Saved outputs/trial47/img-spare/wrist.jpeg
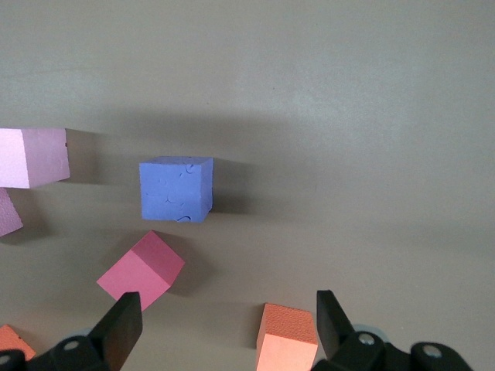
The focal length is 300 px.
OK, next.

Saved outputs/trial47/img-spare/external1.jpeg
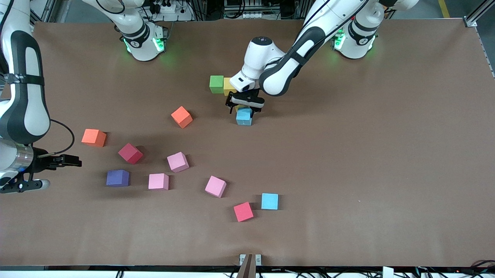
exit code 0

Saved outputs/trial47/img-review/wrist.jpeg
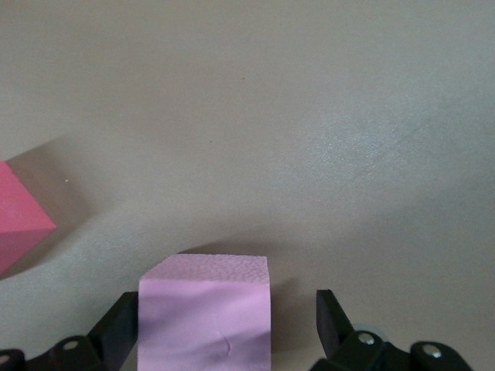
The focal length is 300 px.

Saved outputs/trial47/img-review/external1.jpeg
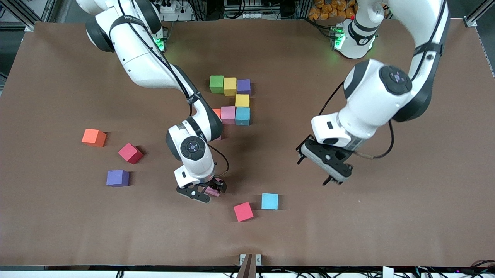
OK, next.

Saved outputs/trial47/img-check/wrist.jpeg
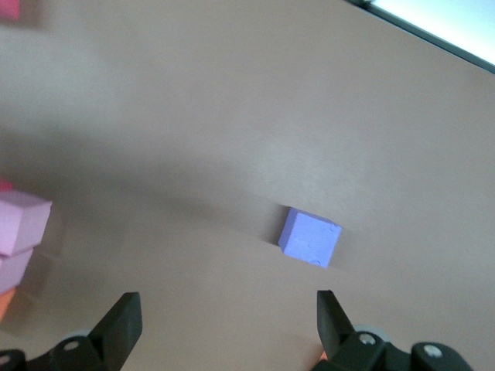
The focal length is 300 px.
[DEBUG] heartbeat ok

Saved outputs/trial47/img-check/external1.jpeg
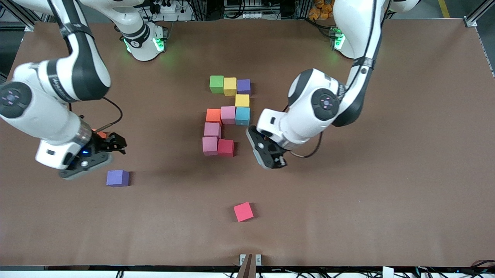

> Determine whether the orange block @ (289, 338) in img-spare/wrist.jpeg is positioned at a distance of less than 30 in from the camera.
yes
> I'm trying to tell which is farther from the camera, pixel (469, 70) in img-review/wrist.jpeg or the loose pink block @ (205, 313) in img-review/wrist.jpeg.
Looks like pixel (469, 70) in img-review/wrist.jpeg.
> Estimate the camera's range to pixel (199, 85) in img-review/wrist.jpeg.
7.9 in or so.
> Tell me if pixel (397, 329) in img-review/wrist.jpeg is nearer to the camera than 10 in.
yes
